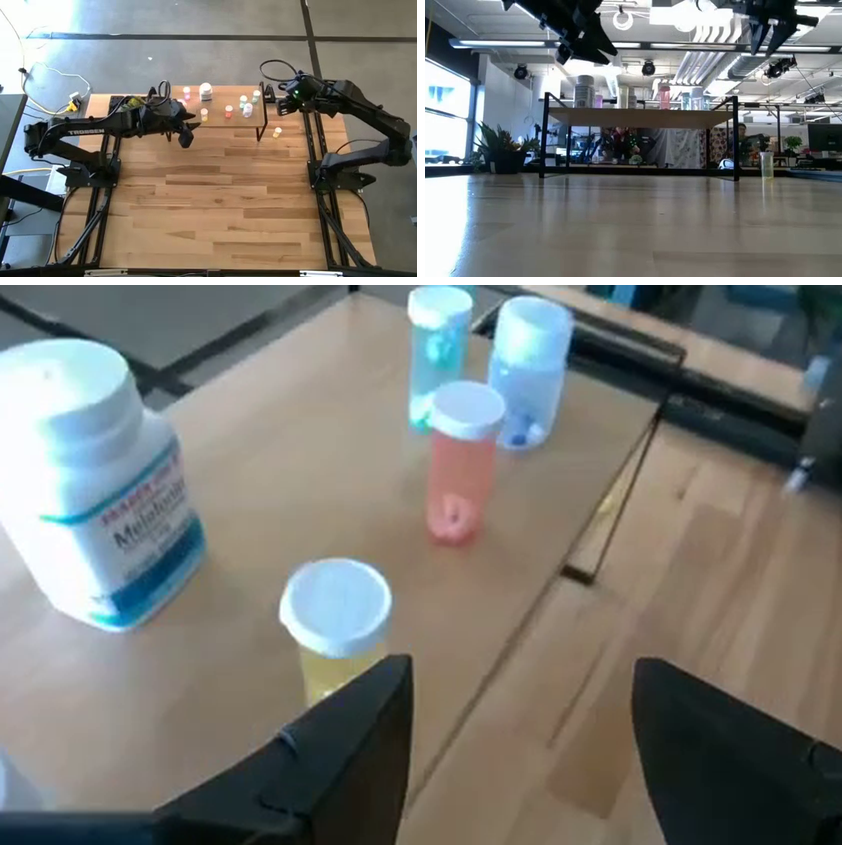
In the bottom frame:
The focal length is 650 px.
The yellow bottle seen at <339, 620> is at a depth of 16 cm.
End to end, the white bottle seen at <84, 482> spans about 9 cm.
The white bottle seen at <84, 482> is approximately 6 cm in width.
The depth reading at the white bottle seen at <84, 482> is 18 cm.
